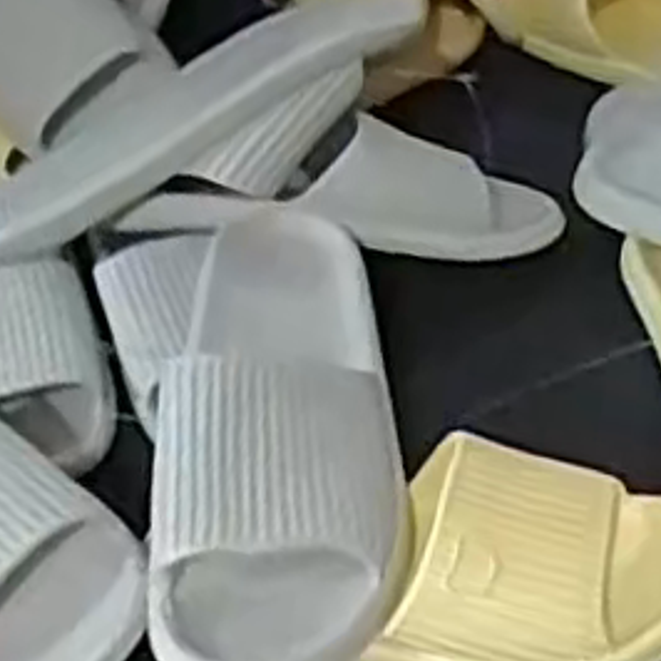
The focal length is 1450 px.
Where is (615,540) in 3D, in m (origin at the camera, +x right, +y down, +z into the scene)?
(0.132, 0.098, 0.672)

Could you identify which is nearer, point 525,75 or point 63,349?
point 63,349

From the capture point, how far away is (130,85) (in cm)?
96.5

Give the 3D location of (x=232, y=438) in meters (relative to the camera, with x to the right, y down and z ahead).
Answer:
(-0.044, 0.049, 0.667)

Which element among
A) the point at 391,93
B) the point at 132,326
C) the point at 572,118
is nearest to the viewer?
the point at 132,326

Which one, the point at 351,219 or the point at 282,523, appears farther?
the point at 351,219

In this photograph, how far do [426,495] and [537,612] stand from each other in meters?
0.087

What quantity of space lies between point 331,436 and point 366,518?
4.4 cm

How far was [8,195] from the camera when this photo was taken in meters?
0.976

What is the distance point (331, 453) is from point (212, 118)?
0.273m

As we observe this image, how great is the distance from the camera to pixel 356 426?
705 mm

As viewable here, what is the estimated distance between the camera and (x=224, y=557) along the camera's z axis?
0.649m

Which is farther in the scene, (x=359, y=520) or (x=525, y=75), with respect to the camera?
(x=525, y=75)

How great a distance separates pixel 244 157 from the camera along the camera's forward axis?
0.891 m

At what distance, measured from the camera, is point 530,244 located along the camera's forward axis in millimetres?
856

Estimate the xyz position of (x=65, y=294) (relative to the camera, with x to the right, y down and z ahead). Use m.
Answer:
(-0.145, -0.020, 0.821)

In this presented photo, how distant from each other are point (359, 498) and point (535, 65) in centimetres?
50.5

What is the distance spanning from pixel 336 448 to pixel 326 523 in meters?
0.041

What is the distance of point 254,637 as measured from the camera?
66.2cm

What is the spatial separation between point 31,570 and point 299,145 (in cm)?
31.8

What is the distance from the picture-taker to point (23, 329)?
811mm

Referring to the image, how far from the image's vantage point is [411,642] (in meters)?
0.648

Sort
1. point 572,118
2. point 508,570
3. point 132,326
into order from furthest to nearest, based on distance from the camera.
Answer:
point 572,118
point 132,326
point 508,570
